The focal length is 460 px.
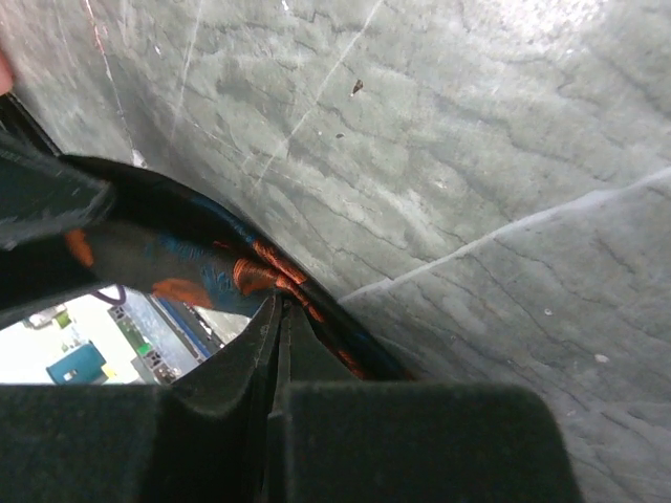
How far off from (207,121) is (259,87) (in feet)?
0.115

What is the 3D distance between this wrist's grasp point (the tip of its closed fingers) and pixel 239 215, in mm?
34

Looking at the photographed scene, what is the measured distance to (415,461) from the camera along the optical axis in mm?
30

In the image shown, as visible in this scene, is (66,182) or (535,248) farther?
(66,182)

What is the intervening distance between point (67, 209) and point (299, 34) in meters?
0.086

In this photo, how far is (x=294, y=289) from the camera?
139mm

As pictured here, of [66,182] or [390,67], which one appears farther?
[66,182]

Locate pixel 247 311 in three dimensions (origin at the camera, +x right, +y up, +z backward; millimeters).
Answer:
(-30, -20, -151)

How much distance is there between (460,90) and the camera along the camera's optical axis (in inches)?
2.59

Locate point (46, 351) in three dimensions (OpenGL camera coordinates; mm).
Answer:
(-1769, -613, -2645)

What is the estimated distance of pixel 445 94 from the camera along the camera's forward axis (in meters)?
0.068

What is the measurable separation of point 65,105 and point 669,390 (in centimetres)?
29.5

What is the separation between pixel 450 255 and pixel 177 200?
102 millimetres

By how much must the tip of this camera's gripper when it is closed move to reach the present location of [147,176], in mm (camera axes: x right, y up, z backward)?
(-49, 44, -7)

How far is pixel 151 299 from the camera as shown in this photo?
15.95 inches

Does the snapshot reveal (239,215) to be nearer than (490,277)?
No

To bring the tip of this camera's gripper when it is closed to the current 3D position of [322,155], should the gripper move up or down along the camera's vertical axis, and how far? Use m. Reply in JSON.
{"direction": "up", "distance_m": 0.039}

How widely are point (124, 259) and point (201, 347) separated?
0.229 meters

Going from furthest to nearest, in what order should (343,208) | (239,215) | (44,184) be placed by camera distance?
(239,215) → (44,184) → (343,208)

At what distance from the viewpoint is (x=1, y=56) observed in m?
0.307

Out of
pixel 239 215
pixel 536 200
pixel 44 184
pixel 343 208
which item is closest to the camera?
pixel 536 200

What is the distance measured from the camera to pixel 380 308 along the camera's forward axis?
0.388 ft

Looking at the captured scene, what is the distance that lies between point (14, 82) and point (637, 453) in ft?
1.400

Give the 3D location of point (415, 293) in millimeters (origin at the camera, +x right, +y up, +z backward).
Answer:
(18, -9, -103)

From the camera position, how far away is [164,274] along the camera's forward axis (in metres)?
0.154

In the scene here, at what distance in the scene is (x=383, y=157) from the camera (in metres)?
0.085

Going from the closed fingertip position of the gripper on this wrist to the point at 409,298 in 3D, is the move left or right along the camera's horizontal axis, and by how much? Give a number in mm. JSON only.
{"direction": "right", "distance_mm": 34}
